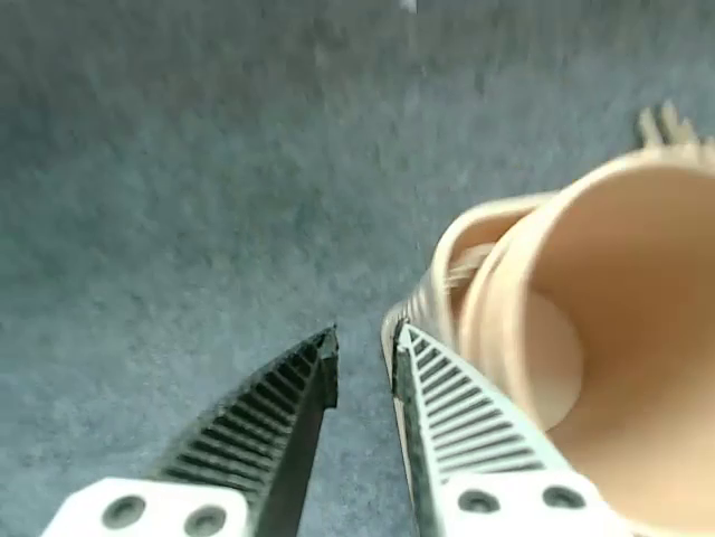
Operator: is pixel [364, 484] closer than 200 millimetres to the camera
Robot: No.
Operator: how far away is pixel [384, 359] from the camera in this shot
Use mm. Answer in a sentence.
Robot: In camera coordinates, pixel [384, 359] has a depth of 277 millimetres.
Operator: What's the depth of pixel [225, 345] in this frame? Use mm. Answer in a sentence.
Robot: The camera sees pixel [225, 345] at a depth of 285 millimetres.
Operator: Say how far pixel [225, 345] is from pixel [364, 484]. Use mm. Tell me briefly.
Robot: Straight-line distance, pixel [225, 345] to pixel [364, 484]: 107 millimetres.
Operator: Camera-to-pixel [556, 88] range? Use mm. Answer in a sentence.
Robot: The distance between the lens and pixel [556, 88] is 298 millimetres.
